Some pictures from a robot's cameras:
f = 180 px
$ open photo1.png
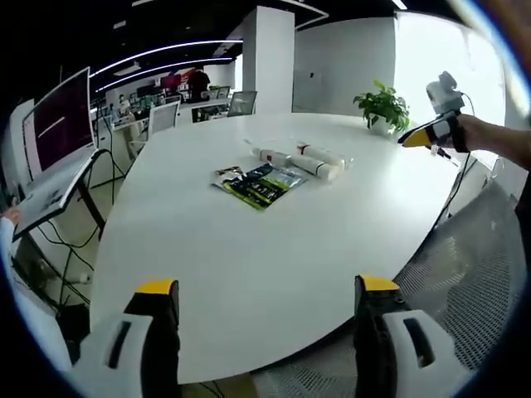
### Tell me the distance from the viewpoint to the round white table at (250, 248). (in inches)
9.6 inches

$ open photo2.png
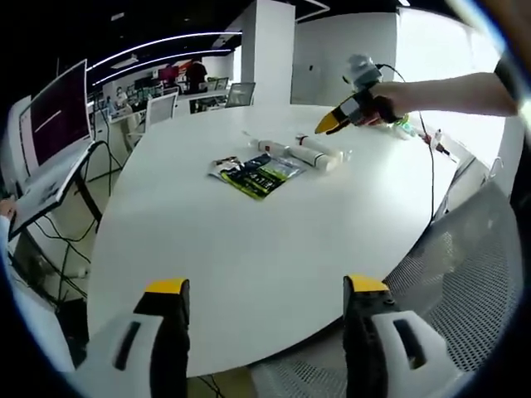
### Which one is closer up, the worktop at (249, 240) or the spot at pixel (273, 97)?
The worktop at (249, 240)

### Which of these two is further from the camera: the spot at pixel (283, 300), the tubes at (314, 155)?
The tubes at (314, 155)

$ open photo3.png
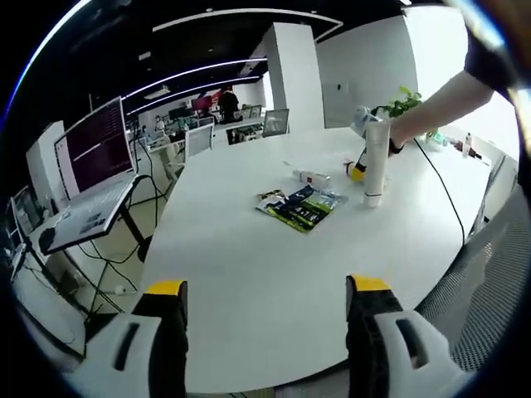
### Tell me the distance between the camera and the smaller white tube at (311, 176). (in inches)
18.2 inches

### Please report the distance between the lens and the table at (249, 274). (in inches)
10.1 inches

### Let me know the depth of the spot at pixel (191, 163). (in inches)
34.8 inches

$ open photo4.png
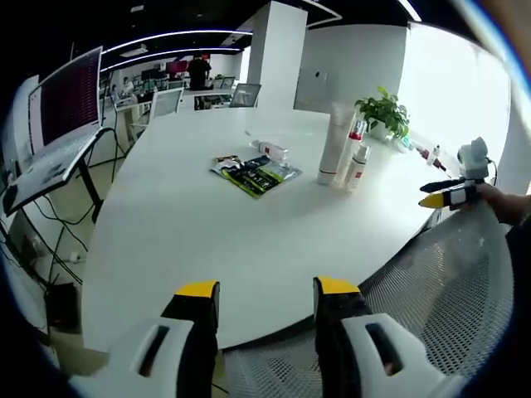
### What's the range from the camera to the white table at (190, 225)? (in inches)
10.3 inches

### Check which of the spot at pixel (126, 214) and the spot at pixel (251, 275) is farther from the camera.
The spot at pixel (126, 214)

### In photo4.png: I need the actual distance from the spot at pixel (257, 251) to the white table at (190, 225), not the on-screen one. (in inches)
4.6 inches

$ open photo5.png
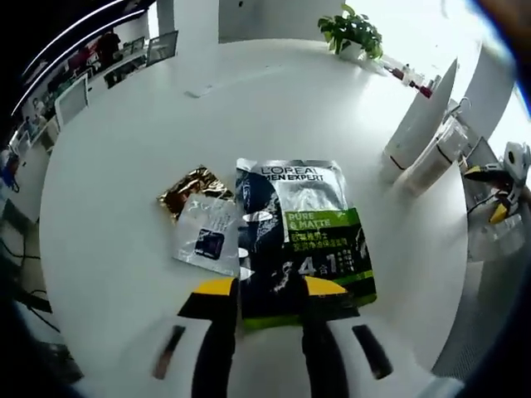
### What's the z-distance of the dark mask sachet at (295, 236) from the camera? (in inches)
5.6 inches

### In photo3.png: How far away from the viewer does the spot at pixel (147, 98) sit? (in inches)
150.7 inches

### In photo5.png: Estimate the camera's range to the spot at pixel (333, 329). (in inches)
2.3 inches

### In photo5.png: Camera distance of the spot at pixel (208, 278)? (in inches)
4.9 inches

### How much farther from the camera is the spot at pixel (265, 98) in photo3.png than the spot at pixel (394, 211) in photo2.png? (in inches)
176.4 inches

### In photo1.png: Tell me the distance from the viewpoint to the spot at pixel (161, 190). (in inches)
14.3 inches

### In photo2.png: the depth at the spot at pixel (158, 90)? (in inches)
130.0 inches

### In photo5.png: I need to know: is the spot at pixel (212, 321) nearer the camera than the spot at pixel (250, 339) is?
Yes

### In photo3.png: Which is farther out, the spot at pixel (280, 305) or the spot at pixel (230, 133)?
The spot at pixel (230, 133)

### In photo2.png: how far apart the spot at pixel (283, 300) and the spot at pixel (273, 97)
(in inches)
126.0 inches

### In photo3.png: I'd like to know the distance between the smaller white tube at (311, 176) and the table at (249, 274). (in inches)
12.2 inches

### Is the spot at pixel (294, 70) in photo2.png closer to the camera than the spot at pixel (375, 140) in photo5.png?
No

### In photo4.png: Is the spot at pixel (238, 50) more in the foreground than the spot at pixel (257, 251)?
No

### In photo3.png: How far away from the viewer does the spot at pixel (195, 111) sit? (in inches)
163.0 inches

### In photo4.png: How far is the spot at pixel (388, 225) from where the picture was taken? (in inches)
12.1 inches

